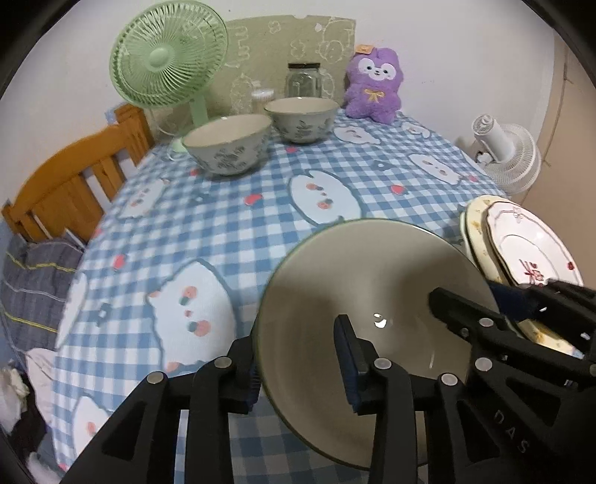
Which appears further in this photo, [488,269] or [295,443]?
[488,269]

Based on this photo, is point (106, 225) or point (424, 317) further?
point (106, 225)

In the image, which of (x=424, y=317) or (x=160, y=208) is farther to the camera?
(x=160, y=208)

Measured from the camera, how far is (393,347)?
13.1 centimetres

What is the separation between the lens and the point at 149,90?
0.769ft

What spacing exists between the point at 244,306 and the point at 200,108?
0.43 meters

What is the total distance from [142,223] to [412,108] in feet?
2.45

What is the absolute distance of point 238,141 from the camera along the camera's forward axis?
8.88 inches

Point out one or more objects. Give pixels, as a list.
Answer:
- wooden headboard [75, 182]

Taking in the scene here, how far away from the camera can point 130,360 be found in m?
0.14

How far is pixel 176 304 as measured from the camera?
0.582 feet

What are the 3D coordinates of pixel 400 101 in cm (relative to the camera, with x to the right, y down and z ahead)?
(24.0, -38.5, 41.6)

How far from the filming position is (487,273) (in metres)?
0.14

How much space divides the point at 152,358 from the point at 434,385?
0.627ft

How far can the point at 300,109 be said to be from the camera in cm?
35.7

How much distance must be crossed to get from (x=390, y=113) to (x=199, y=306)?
0.55 meters

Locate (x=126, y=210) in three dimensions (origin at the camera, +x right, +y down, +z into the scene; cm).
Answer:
(-26.5, -7.6, 26.7)

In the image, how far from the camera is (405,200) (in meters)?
0.26
